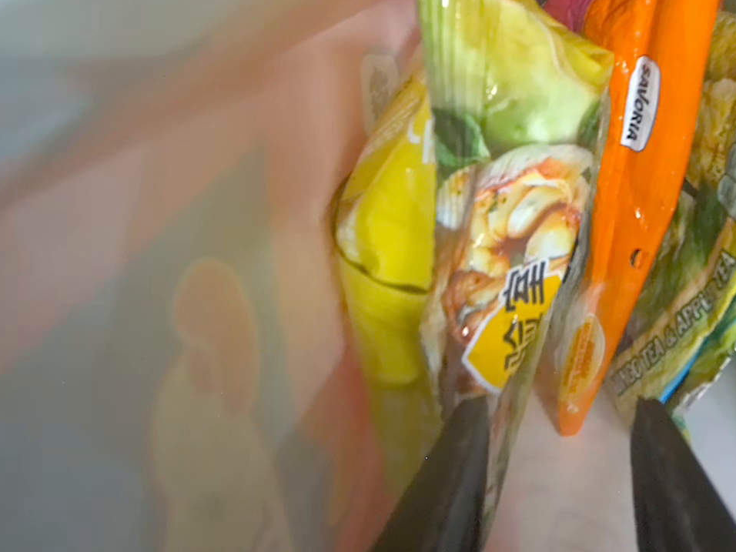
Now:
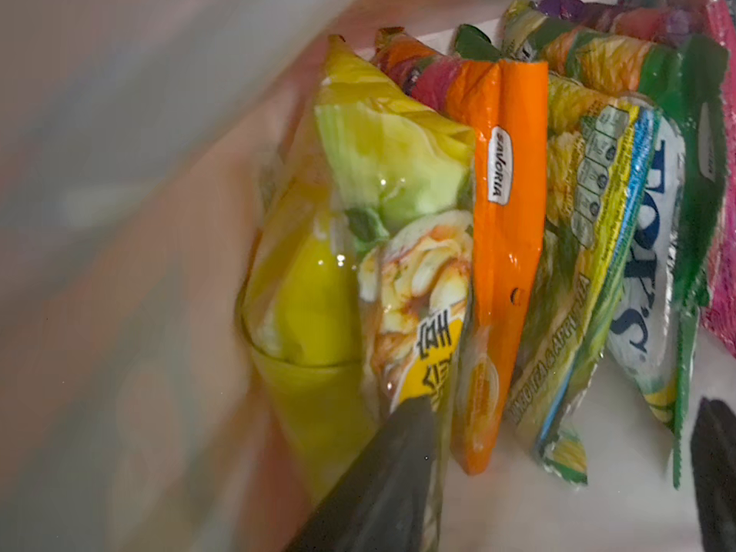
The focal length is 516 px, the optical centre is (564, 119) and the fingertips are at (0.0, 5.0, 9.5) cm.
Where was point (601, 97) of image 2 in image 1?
out of view
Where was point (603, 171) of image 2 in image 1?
out of view
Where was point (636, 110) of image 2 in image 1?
out of view
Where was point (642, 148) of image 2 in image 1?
out of view
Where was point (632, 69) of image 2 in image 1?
out of view
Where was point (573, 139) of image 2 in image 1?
[735, 88]
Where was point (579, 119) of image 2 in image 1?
out of view
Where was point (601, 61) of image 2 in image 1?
out of view
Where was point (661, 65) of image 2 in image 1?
out of view
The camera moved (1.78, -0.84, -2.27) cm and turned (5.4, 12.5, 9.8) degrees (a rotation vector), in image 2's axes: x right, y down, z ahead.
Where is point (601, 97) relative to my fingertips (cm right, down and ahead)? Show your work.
Match in image 1: out of view, so can't triangulate
Depth by eye ≈ 16.3 cm
Right of the camera = (x − centre x) × depth / focal length = (601 − 564) × 16.3 / 516 = 1.2 cm
Down from the camera = (y − centre y) × depth / focal length = (97 − 119) × 16.3 / 516 = -0.7 cm
From the fingertips = (right, down, depth) − fingertips = (1.2, -0.7, 16.3) − (0.0, 5.0, 9.5) = (1.2, -5.7, 6.8) cm
Between the fingers? no
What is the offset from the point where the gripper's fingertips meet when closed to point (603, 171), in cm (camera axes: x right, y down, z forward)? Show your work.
Match in image 1: out of view, so can't triangulate
Depth by eye ≈ 15.6 cm
Right of the camera = (x − centre x) × depth / focal length = (603 − 564) × 15.6 / 516 = 1.2 cm
Down from the camera = (y − centre y) × depth / focal length = (171 − 119) × 15.6 / 516 = 1.6 cm
From the fingertips = (right, down, depth) − fingertips = (1.2, 1.6, 15.6) − (0.0, 5.0, 9.5) = (1.2, -3.4, 6.1) cm
Between the fingers? no
